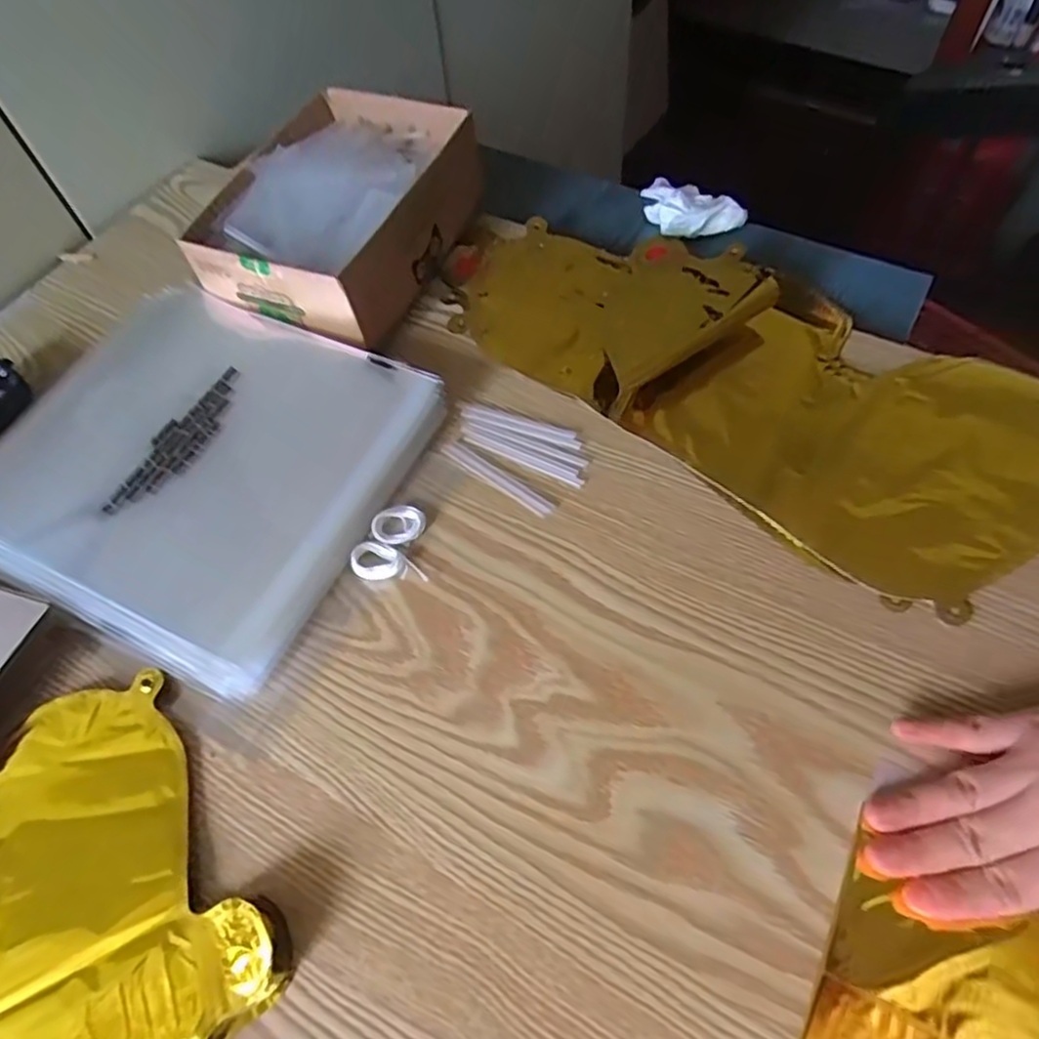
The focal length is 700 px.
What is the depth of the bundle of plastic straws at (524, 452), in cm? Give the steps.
Edge pixels: (454, 434), (583, 484)
True size ≈ 8.3 cm
Size in the image = √((583 − 454)² + (484 − 434)²) = 138 px
Depth = focal length × true size / size in the image = 700 × 8.3 / 138 = 42.1 cm
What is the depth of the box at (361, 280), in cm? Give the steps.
Edge pixels: (415, 99), (266, 315)
True size ≈ 18.3 cm
Size in the image = √((415 − 266)² + (315 − 99)²) = 262 px
Depth = focal length × true size / size in the image = 700 × 18.3 / 262 = 48.9 cm
